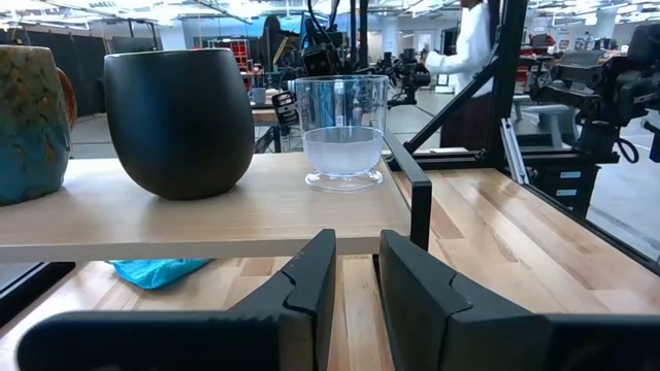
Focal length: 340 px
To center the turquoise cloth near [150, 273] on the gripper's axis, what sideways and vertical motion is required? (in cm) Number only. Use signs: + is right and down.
[-22.9, 17.6]
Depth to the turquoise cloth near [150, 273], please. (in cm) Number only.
39.6
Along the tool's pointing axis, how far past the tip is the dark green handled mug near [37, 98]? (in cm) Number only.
15.6
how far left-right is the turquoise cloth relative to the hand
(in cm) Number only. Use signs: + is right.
-22.9
